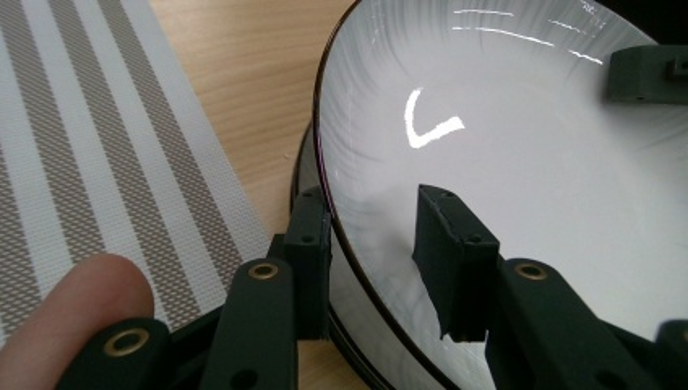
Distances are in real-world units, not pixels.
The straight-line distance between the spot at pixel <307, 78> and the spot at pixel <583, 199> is 0.165 meters.
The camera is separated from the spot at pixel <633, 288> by 0.149 meters.
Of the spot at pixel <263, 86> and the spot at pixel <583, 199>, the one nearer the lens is the spot at pixel <583, 199>.
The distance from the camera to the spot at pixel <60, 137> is 0.154 meters.
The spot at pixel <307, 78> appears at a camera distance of 0.219 meters.
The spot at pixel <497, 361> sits 0.068 meters from the camera.
